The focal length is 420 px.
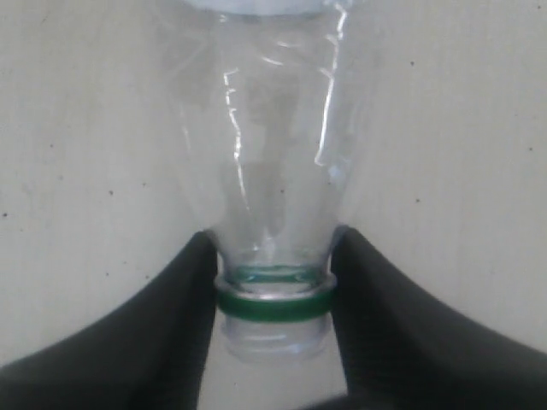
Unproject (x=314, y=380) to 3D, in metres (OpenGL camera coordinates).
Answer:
(0.014, -0.065, -0.141)

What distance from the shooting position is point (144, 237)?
5.79 inches

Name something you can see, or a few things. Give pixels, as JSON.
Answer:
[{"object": "green ring", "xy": [273, 305]}]

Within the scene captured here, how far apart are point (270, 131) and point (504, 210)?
0.08 meters

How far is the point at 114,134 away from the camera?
0.15m

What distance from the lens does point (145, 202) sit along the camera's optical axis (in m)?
0.15

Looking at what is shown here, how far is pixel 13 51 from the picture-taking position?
0.499 ft

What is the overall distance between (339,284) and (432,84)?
0.07 m

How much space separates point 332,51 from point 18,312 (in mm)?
142

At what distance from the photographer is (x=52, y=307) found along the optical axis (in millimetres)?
151

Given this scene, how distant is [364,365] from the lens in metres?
0.10

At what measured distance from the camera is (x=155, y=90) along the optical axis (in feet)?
0.48

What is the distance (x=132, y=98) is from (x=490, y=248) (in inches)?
5.08

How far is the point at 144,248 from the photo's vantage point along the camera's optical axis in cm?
14.7

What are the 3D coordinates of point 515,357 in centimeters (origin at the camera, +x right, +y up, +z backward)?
(3.7, -2.6, -6.4)
